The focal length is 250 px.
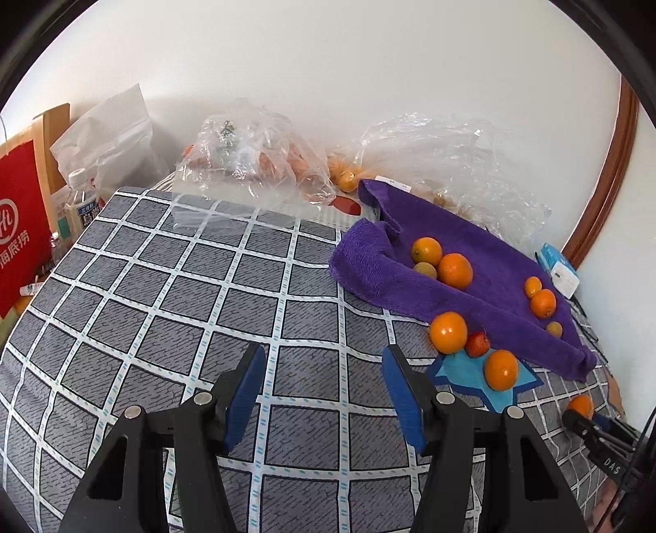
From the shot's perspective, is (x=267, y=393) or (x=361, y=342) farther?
(x=361, y=342)

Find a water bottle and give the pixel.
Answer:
(82, 201)

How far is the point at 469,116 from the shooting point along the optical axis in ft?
1.117

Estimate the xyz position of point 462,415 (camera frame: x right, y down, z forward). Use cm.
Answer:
(4.4, 4.1, 6.4)

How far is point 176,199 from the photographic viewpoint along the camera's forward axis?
0.209 metres

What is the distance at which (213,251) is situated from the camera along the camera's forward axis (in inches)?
7.51

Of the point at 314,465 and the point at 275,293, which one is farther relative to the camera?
the point at 275,293

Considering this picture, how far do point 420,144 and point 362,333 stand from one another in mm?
352

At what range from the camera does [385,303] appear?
19.6cm

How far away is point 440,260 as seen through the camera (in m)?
0.239

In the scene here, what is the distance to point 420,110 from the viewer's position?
1.149ft

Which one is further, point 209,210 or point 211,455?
point 209,210

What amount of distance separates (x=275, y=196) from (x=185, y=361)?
188 mm

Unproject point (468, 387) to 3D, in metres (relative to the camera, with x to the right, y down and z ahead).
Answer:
(0.112, 0.079, 0.161)

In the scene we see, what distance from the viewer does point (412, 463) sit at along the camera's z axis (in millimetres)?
110

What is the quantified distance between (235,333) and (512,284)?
370 mm

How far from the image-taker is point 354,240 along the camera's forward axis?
0.624ft

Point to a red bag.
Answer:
(19,222)

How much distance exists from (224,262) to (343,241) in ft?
0.313
